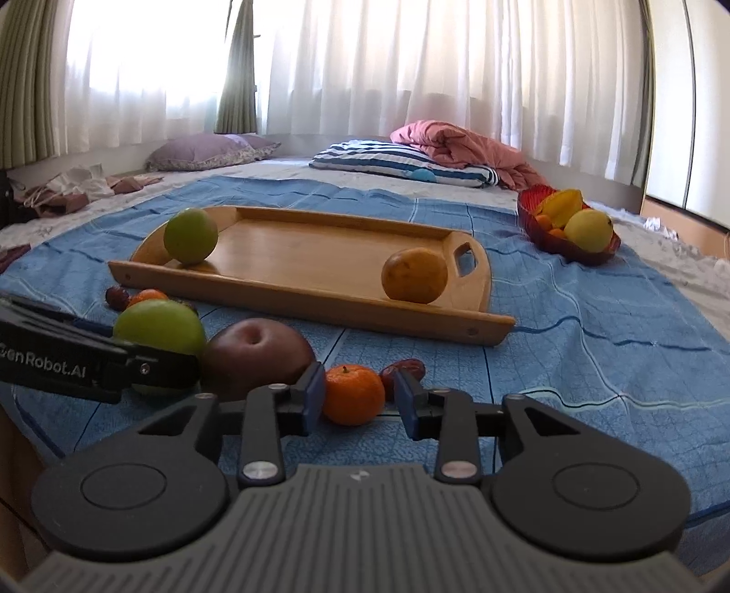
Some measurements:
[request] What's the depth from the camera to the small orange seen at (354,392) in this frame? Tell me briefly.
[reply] Looks like 13.8 cm.
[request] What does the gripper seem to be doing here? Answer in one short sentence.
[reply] It seems to be reaching for one of the round fruit-like items on the cloth.
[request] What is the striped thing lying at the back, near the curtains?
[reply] a pillow or folded bedding
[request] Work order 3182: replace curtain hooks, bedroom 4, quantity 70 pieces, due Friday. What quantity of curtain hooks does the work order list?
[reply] 70 pieces
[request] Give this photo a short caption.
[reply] Robot gripper by a wooden tray
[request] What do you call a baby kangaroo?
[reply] a joey
